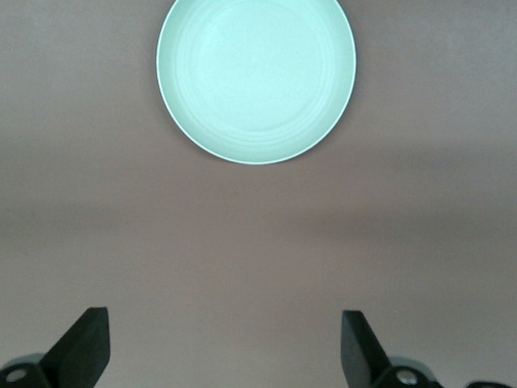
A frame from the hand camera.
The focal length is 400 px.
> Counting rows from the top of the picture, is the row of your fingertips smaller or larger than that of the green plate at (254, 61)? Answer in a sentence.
The row number is larger for the fingertips.
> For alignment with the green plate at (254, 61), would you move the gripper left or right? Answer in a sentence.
Measured against the claw, the green plate at (254, 61) lies right.
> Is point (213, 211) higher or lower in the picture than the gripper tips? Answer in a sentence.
In the picture, point (213, 211) appears higher than the gripper tips.
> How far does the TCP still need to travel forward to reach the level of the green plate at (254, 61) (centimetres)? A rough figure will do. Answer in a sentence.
Along the gripper's pointing direction, the green plate at (254, 61) lies ahead of the fingertips by 32 centimetres.
